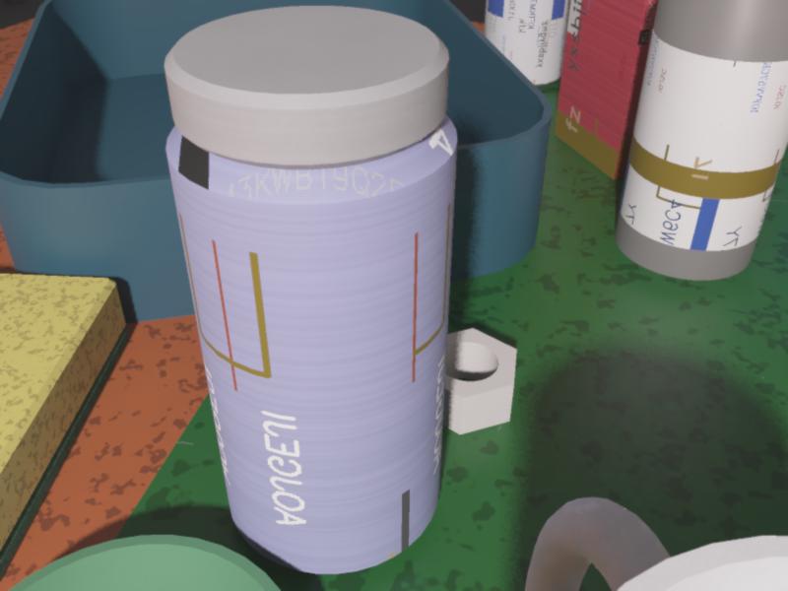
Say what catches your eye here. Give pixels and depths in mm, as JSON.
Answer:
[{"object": "jar", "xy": [319, 270], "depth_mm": 161}]

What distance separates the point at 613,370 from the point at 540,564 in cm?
16.4

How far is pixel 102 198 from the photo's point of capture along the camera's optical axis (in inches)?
11.30

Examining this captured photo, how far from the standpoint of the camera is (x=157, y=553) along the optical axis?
0.702 ft

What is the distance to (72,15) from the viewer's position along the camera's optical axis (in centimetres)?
48.9

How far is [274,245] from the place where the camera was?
0.520 feet

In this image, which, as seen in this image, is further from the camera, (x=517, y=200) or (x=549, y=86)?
(x=549, y=86)

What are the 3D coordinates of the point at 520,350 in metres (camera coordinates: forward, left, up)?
(0.307, -0.048, -0.021)

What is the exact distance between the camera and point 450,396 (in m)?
0.264

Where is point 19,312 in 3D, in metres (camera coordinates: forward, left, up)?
(0.278, 0.130, -0.006)

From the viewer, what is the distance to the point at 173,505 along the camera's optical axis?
0.807 ft

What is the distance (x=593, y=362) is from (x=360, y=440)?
0.449 feet

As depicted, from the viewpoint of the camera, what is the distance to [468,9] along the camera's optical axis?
3.076 metres

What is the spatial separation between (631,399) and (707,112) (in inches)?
4.43

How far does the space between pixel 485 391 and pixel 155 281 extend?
0.448ft

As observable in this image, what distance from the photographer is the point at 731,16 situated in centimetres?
28.3

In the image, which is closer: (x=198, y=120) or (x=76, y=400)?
(x=198, y=120)
